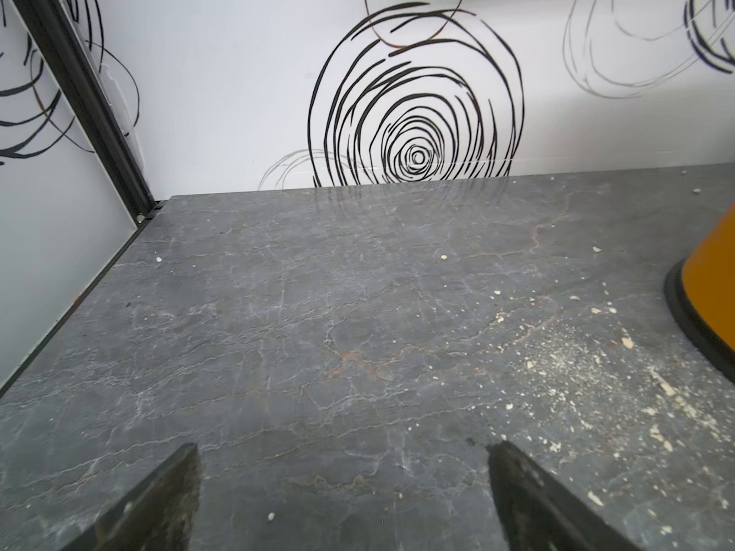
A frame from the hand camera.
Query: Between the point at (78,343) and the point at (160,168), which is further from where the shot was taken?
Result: Of the two, the point at (160,168) and the point at (78,343), the farther is the point at (160,168).
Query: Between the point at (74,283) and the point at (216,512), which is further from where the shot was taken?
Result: Of the two, the point at (216,512) and the point at (74,283), the farther is the point at (74,283).
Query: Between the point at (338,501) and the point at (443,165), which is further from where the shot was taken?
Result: Of the two, the point at (443,165) and the point at (338,501), the farther is the point at (443,165).
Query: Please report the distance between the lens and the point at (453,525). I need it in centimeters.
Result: Seen from the camera, the point at (453,525) lies at a depth of 16.4 cm.
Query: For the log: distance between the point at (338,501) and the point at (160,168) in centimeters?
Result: The distance from the point at (338,501) to the point at (160,168) is 50.3 cm.
